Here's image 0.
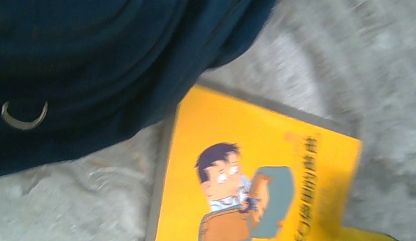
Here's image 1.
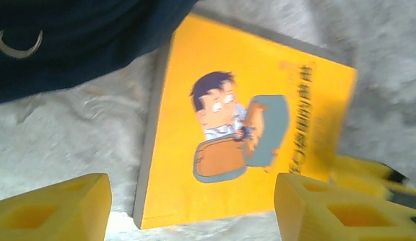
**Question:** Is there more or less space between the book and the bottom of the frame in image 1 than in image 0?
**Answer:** more

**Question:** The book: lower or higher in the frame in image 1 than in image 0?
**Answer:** higher

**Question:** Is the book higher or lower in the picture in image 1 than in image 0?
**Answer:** higher

